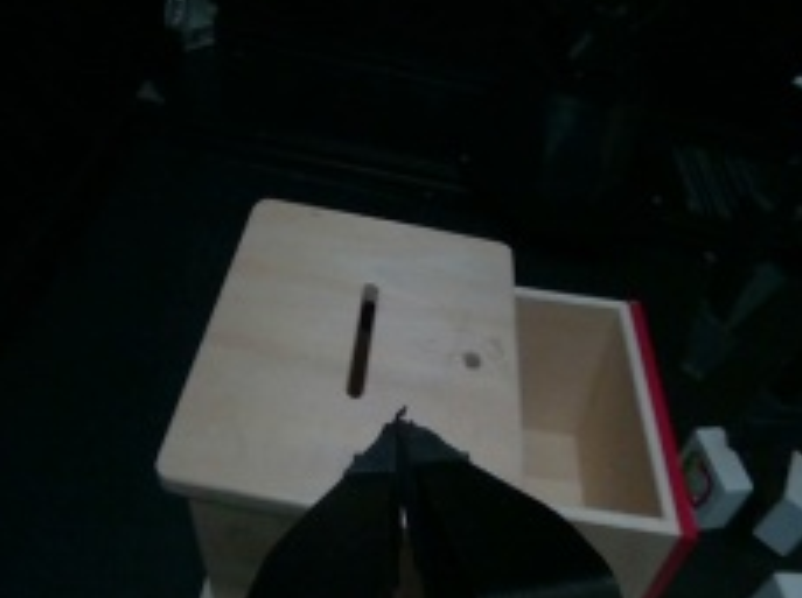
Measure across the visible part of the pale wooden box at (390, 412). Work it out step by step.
Actual span ≈ 22.2 cm
Opposite edges: (172, 417), (662, 408)
Span in pixels = √((662 − 172)² + (417 − 408)²) = 490 px
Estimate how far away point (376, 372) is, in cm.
25.0
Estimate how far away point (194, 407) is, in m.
0.231
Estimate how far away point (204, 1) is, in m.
0.701
